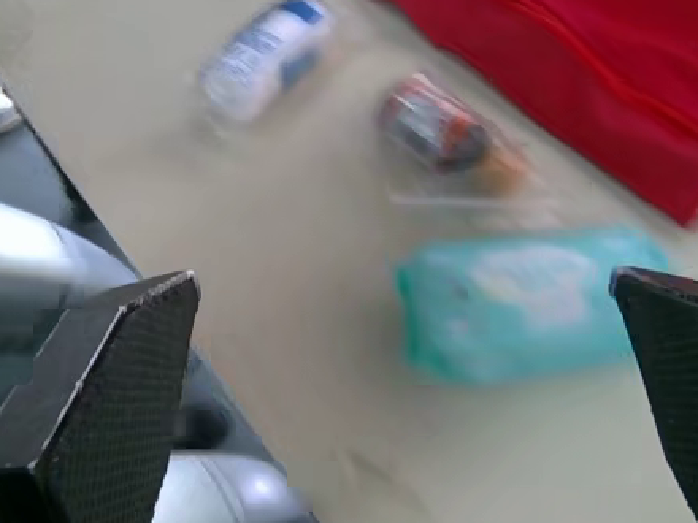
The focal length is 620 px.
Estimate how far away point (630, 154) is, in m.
0.24
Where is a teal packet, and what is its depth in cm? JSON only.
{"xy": [502, 309], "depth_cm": 19.1}
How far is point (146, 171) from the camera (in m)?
0.25
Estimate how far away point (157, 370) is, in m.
0.08
